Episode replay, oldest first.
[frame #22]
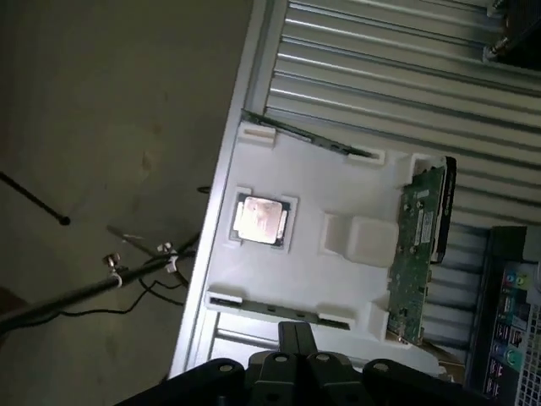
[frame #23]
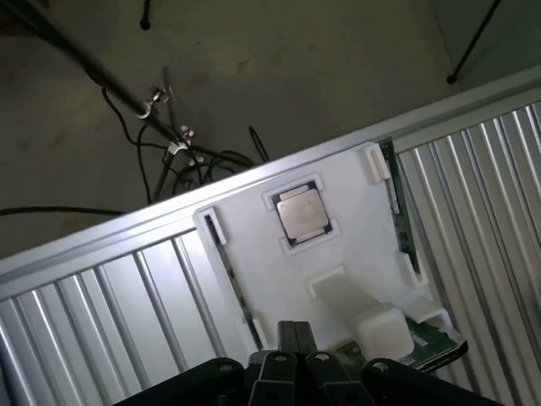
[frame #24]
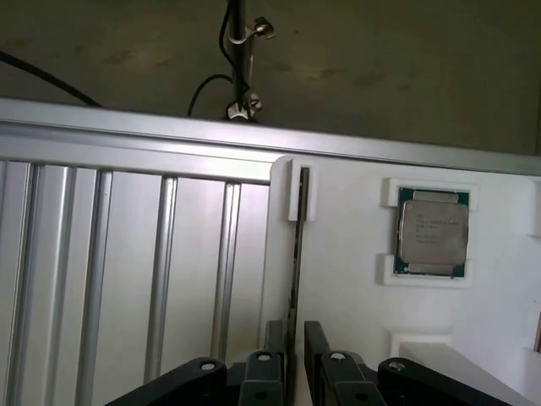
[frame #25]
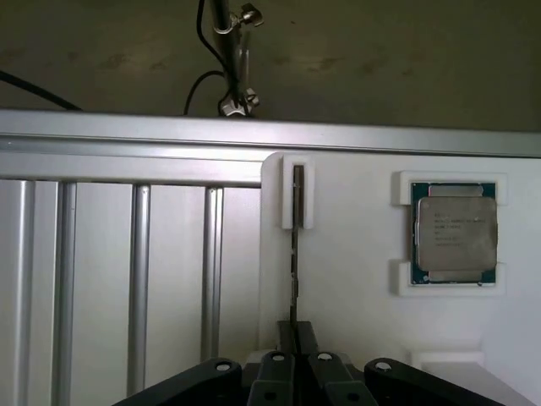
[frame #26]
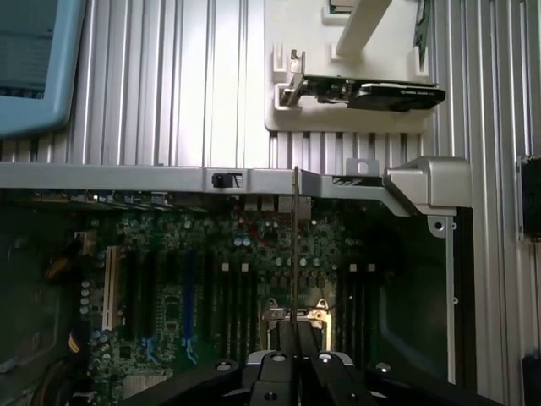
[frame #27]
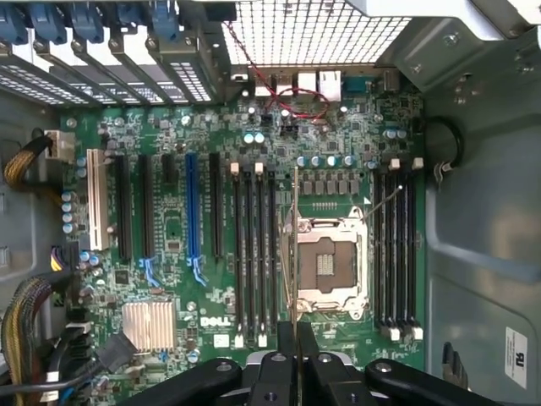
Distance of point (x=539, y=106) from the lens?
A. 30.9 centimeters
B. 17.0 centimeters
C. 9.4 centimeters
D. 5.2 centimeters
B. 17.0 centimeters
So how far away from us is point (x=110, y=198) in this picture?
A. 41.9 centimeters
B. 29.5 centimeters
B. 29.5 centimeters
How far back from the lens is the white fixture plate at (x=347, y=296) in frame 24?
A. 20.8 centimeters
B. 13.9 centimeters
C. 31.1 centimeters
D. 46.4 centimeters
A. 20.8 centimeters
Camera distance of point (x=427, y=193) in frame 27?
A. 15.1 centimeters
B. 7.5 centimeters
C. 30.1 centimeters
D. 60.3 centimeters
C. 30.1 centimeters
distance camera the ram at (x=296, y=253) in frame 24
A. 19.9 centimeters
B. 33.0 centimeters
A. 19.9 centimeters
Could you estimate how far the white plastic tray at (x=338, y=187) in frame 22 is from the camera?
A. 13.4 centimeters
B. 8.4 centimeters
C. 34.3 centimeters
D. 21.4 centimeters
C. 34.3 centimeters
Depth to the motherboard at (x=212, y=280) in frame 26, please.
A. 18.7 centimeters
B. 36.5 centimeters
B. 36.5 centimeters
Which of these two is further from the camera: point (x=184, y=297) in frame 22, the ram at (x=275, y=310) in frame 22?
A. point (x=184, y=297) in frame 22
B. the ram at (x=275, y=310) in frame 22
A. point (x=184, y=297) in frame 22
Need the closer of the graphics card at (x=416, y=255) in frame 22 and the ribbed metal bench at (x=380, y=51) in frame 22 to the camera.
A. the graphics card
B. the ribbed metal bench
A. the graphics card
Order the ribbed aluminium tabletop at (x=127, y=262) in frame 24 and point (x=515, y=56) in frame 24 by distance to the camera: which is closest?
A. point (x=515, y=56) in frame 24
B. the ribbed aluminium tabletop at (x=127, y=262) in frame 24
B. the ribbed aluminium tabletop at (x=127, y=262) in frame 24
